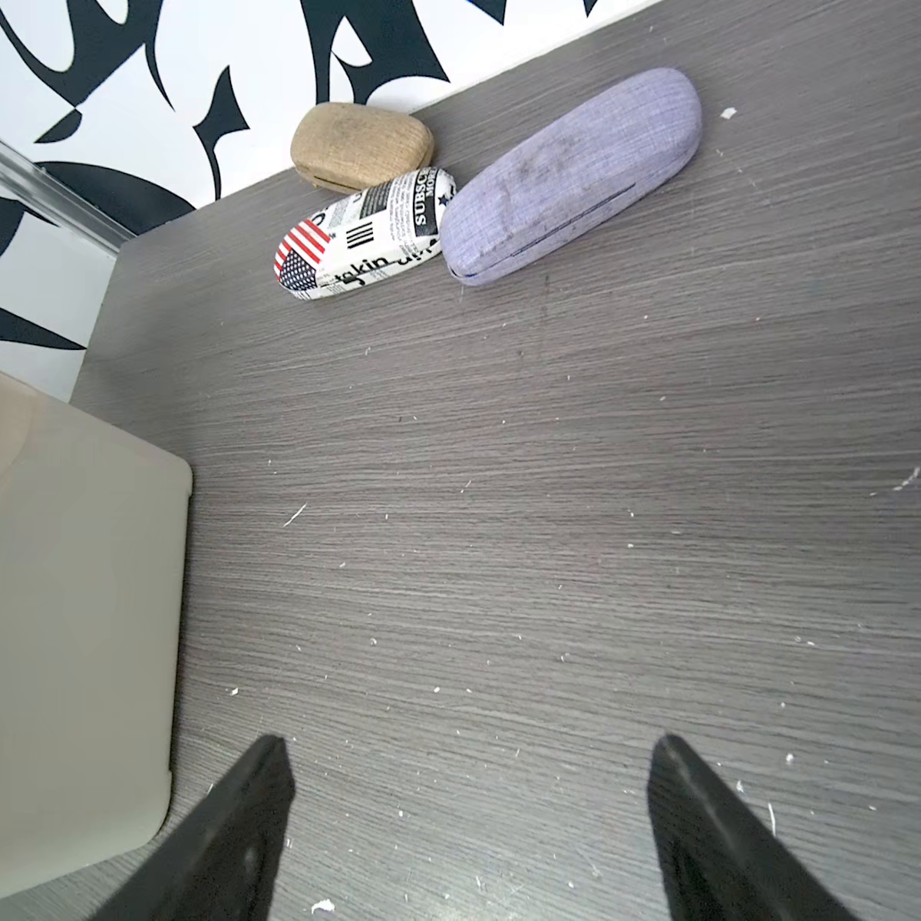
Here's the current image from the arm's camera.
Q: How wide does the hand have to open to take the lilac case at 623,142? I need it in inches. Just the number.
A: 2.4
